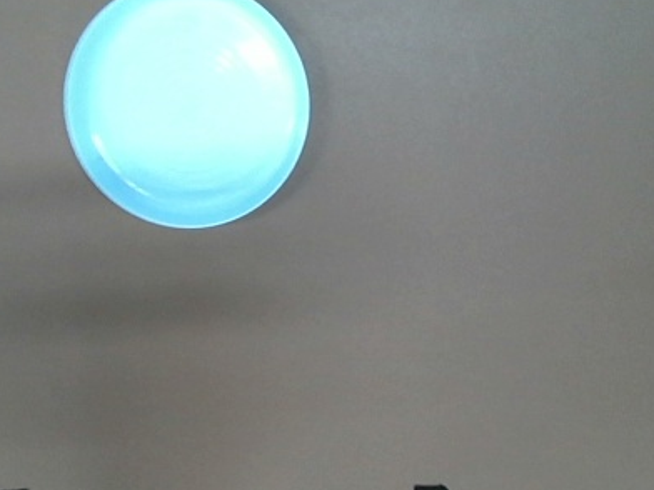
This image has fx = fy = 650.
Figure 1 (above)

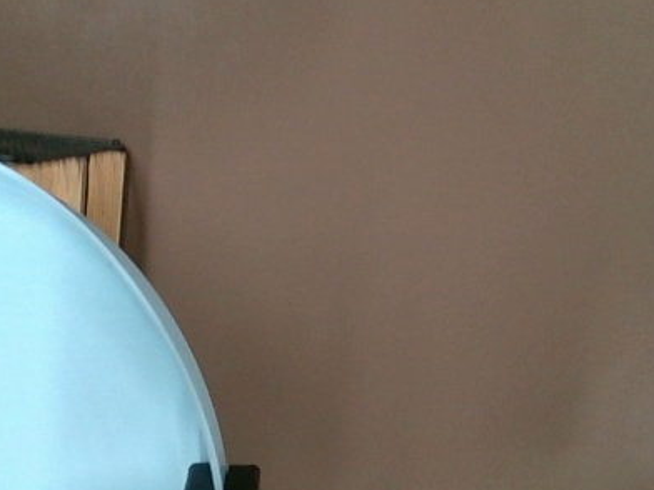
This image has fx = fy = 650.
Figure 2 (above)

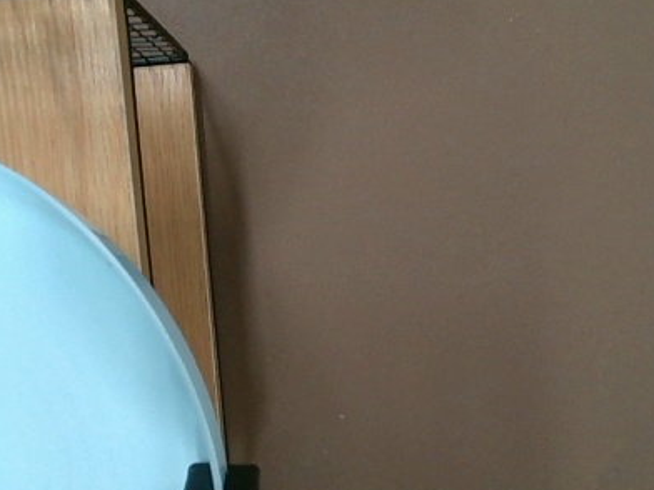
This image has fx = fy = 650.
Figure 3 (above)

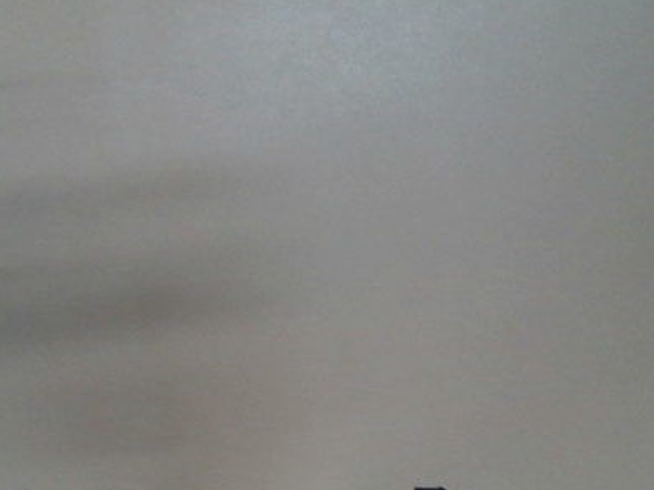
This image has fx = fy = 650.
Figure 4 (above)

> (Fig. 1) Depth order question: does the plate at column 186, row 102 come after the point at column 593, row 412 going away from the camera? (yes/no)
no
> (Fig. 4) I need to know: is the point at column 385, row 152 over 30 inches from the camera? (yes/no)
no
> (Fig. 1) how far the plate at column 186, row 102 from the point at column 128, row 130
about 2.0 inches
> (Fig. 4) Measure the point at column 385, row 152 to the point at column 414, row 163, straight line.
about 1.1 inches
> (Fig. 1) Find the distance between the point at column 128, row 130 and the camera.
about 19.6 inches
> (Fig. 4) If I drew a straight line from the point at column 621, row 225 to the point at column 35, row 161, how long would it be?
about 21.5 inches
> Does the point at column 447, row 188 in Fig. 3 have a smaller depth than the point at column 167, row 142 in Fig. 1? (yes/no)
yes
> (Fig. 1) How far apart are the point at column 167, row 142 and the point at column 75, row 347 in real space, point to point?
about 7.7 inches
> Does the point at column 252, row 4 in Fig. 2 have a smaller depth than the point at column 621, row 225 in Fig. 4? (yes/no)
yes
